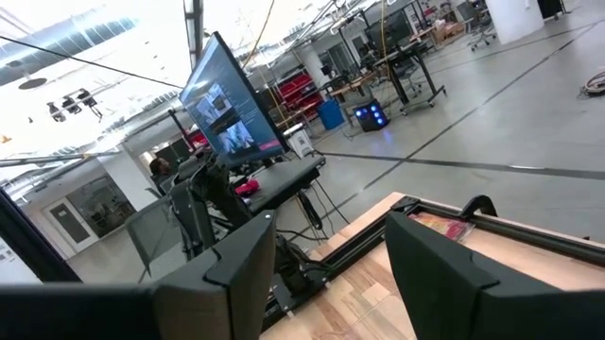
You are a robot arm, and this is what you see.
range the spot at pixel column 110, row 110 to the spot at pixel column 91, row 246 (metres) ... 2.11
more distant of the spot at pixel column 110, row 110 / the spot at pixel column 484, row 175 ... spot at pixel column 110, row 110
the spot at pixel column 458, row 200 depth estimate (metres) ... 2.31
nearest to cam (the spot at pixel column 545, row 42|the spot at pixel column 494, row 197) ... spot at pixel column 494, row 197
camera-to-spot at pixel column 91, row 246 distance (metres) ... 4.66
